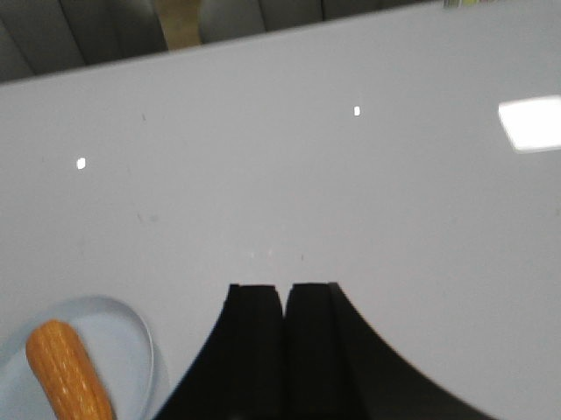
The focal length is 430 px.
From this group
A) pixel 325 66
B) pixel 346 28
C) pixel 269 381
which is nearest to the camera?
pixel 269 381

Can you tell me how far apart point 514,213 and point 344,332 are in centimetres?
42.3

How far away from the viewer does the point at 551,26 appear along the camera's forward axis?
65.3 cm

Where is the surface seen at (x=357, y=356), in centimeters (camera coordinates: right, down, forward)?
(1.5, 2.9, 8.1)

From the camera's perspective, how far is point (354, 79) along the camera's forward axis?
2.168 ft

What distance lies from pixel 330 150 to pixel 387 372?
500mm

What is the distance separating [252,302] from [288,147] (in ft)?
1.613

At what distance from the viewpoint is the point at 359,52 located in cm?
70.6

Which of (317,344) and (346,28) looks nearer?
(317,344)

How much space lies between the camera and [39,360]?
1.296ft

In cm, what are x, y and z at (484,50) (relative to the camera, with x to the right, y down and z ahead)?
(30.7, -22.3, 64.7)

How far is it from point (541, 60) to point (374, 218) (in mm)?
361

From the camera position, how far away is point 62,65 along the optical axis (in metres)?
1.117

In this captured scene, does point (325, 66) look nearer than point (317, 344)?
No

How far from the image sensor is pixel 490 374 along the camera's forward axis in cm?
34.7

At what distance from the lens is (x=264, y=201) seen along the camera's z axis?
525 mm

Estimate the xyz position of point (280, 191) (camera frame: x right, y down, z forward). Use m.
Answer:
(0.004, -0.011, 0.531)

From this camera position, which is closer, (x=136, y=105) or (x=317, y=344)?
(x=317, y=344)

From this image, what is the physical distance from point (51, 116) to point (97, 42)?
0.416 meters

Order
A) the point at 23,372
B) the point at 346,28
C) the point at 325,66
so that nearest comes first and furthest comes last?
the point at 23,372, the point at 325,66, the point at 346,28

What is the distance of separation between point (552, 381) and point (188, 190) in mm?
430

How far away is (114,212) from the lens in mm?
563

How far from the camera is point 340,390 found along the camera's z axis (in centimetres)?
7.9
